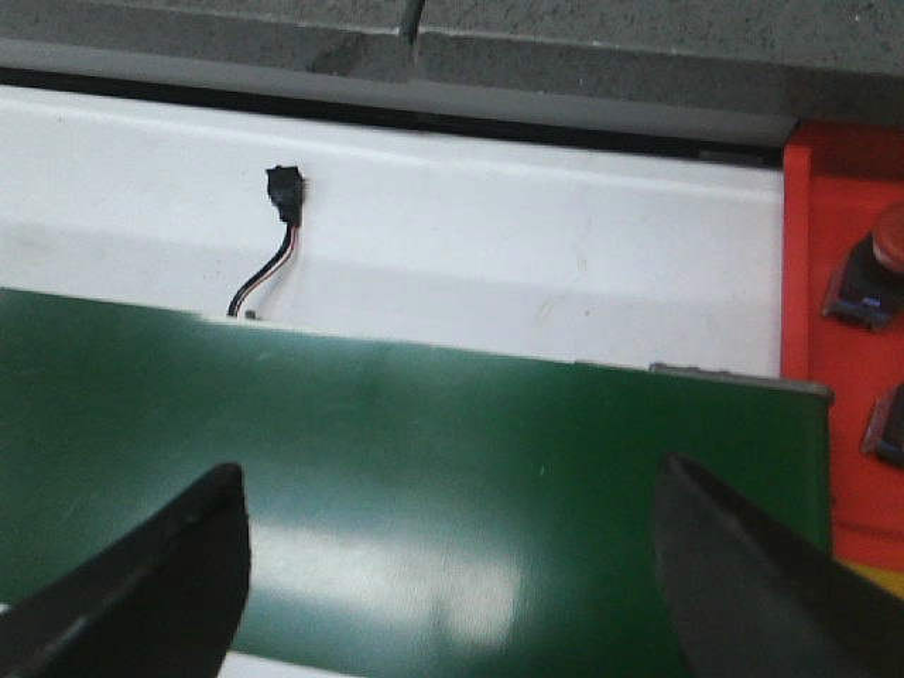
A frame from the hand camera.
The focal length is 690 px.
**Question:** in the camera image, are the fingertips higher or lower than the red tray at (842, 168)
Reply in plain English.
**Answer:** In the camera image, the fingertips appear lower than the red tray at (842, 168).

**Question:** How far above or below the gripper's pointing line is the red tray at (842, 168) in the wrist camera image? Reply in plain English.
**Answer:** Viewed through the wrist-mounted camera, the red tray is displaced vertically from the gripper's boresight by 10 mm up.

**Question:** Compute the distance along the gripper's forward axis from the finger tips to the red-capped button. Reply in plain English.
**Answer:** For the fingertips to be even with the red-capped button, the arm must advance 224 mm.

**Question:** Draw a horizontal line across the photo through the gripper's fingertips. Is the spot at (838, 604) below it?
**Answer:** Yes.

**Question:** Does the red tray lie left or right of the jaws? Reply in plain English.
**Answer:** Aligning the TCP with the red tray requires a shift to the right.

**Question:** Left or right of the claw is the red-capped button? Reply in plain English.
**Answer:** From the hand's current position, the red-capped button is to the right.

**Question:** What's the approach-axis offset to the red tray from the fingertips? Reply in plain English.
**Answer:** Looking down the gripper's axis, the fingertips are behind the red tray by 325 mm.

